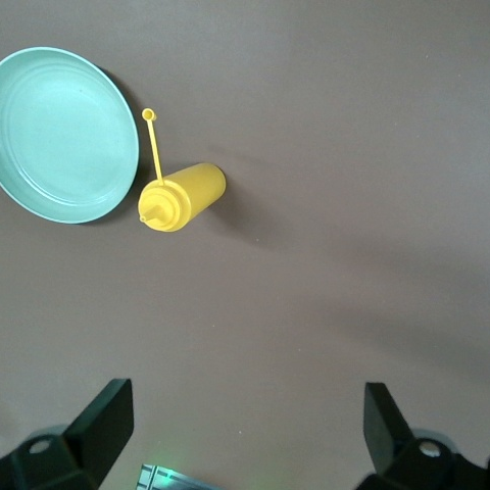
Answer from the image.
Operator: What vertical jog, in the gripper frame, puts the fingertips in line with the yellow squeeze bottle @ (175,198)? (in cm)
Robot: up: 8.1 cm
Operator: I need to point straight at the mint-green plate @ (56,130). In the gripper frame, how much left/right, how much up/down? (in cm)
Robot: left: 25.0 cm, up: 16.3 cm
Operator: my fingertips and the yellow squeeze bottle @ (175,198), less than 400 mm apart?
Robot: yes
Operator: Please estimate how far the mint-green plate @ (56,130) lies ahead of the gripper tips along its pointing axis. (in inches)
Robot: ~12.8 in
